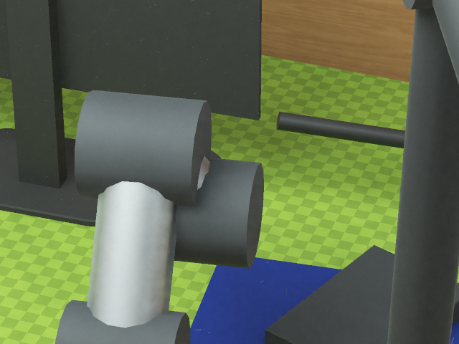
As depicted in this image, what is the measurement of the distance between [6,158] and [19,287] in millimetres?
265

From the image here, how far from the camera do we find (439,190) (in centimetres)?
148.9

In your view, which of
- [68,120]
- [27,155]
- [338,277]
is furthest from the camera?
[68,120]

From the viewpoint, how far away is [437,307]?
5.142 feet

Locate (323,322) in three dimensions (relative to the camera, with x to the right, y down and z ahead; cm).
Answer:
(10.5, 16.8, 209.5)

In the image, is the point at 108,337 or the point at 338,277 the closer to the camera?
the point at 108,337

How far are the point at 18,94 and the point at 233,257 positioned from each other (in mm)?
584

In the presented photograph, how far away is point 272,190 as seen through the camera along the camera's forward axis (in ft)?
7.78

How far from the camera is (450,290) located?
5.135 feet

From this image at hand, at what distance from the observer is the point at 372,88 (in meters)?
2.58

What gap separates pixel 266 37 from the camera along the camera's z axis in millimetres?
2636

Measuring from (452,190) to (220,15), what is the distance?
737 mm

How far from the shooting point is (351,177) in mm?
2395

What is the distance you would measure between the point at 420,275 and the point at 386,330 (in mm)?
546

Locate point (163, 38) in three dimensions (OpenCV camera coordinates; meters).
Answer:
(-0.078, -0.158, 2.219)

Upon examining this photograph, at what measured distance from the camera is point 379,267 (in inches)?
85.84

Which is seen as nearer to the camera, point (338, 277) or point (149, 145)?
point (149, 145)

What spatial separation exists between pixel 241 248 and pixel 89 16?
0.54m

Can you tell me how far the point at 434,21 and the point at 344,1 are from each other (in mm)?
1171

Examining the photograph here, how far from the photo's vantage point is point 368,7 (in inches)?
100.48

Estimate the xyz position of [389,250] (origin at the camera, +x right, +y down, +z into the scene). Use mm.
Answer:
(192, 95, 2262)

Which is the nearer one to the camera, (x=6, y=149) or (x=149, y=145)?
(x=149, y=145)

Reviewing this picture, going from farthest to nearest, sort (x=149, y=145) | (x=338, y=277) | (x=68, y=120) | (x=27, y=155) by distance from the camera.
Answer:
1. (x=68, y=120)
2. (x=27, y=155)
3. (x=338, y=277)
4. (x=149, y=145)
